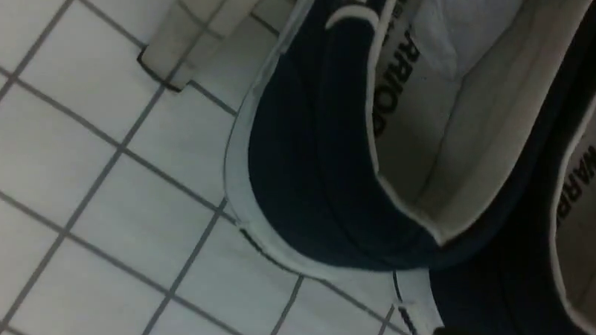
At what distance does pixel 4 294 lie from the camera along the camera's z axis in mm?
251

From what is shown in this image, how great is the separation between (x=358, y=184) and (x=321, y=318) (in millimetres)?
147

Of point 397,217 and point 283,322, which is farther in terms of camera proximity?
point 283,322

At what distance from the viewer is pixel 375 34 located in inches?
7.02

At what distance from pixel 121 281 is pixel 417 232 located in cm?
14.7

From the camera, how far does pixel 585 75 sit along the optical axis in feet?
0.748

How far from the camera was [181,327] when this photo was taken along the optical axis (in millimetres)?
276

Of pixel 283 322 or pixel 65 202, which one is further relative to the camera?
pixel 283 322

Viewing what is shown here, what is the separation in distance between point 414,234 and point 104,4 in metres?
0.178

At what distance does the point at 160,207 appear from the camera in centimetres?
28.0

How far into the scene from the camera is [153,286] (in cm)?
27.4

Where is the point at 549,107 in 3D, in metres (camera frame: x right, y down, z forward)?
(0.077, -0.018, 0.211)

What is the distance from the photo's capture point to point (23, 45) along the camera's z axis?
26.6 cm

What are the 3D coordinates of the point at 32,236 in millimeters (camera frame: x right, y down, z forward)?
(-103, 27, 258)

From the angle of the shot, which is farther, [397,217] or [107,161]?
[107,161]

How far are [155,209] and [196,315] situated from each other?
1.88 inches

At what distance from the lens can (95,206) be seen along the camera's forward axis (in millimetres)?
269

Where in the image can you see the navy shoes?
(323, 163)
